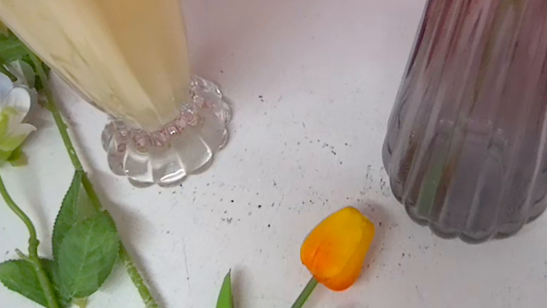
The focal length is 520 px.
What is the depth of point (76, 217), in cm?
34.3
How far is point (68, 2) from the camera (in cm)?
22.6
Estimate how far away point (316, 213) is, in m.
0.337
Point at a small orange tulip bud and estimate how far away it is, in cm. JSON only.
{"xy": [334, 251], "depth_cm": 29.1}
